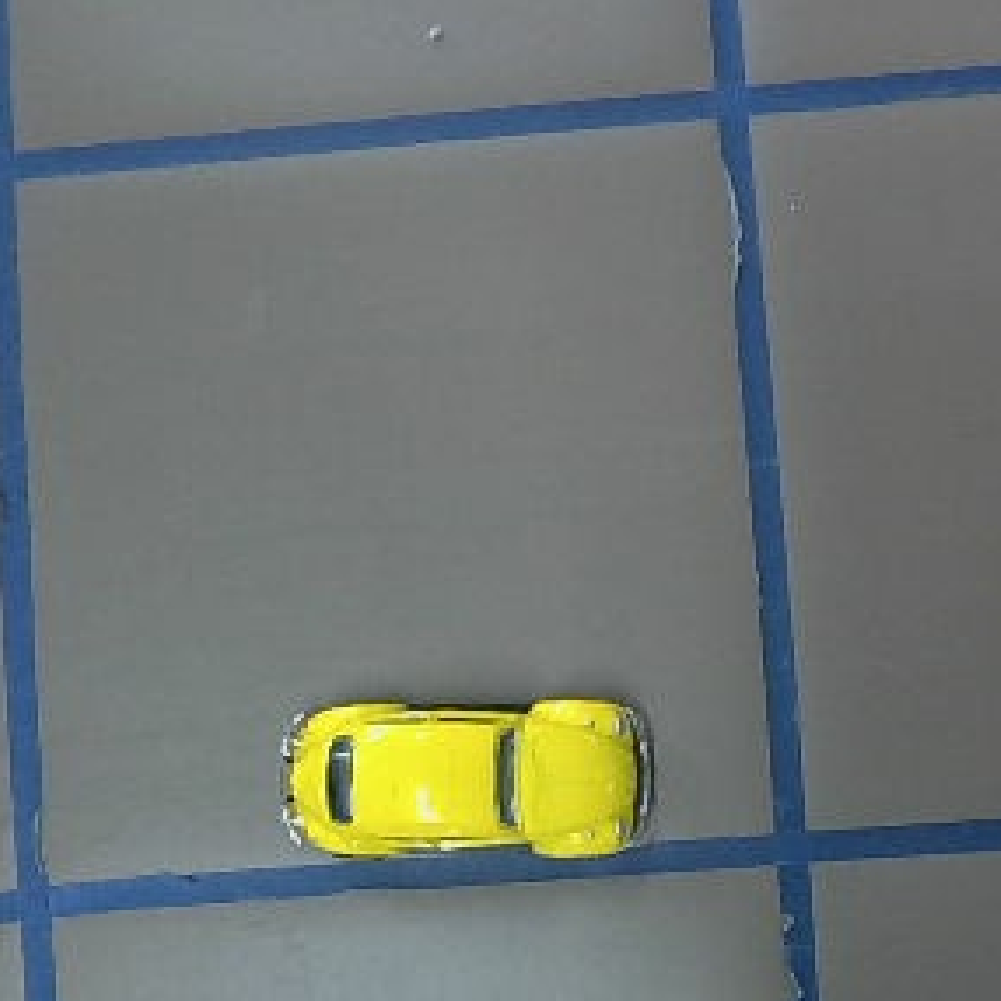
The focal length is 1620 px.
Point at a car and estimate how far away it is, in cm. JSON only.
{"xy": [386, 778], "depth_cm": 47.6}
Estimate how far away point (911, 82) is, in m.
0.519
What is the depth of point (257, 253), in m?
0.525
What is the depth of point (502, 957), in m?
0.510
